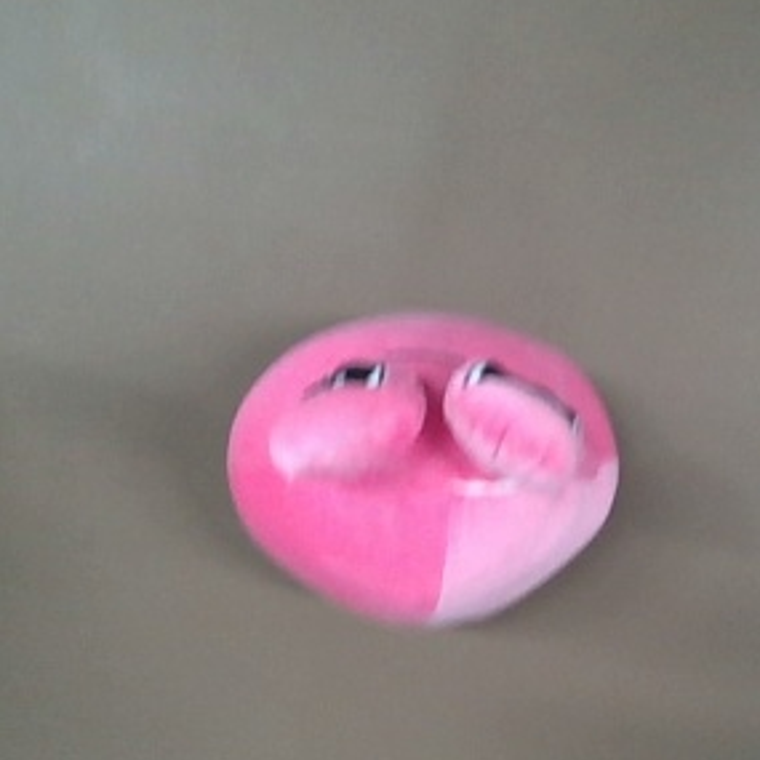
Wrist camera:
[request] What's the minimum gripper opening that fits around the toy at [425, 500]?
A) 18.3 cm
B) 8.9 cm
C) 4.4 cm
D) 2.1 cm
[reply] A
